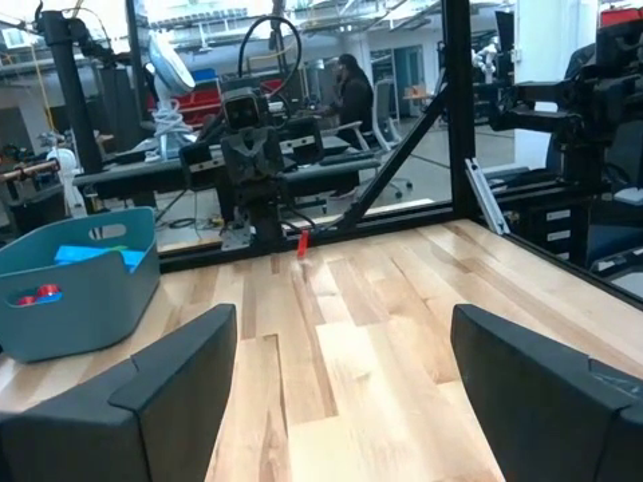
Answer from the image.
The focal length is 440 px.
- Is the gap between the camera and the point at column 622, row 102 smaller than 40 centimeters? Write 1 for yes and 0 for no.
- 0
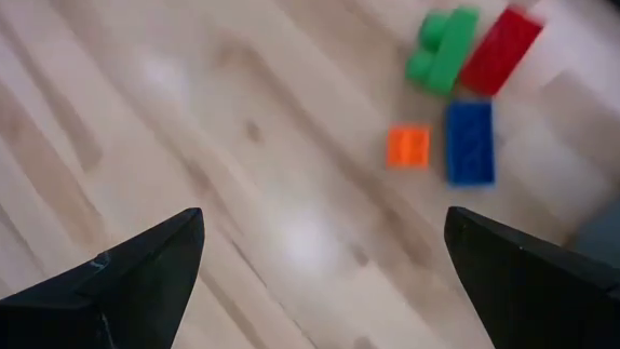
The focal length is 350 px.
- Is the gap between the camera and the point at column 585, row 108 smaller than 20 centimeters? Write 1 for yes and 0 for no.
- 0
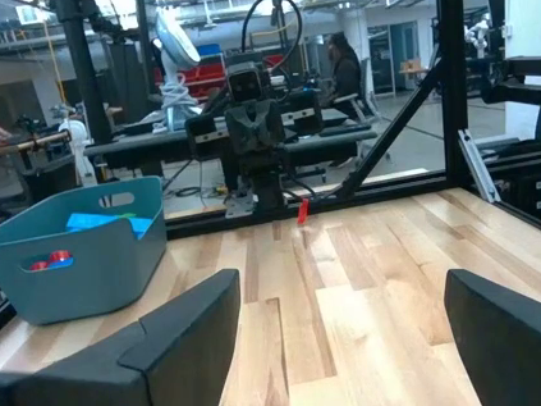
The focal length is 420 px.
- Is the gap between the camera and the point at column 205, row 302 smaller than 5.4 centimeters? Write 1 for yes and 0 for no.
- 0
